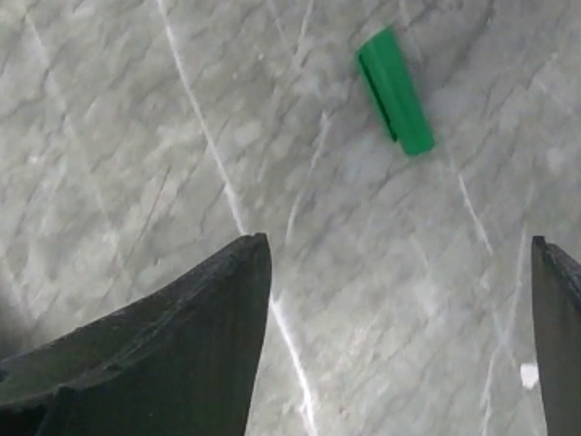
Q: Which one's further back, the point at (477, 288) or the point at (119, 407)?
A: The point at (477, 288).
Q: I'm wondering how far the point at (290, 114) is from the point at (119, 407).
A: 0.164 meters.
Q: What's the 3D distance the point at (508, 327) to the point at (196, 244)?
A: 0.114 meters.
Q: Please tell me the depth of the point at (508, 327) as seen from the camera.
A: 0.249 meters.
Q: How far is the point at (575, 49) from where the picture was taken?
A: 0.227 meters.
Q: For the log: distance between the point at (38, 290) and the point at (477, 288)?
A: 0.148 meters.
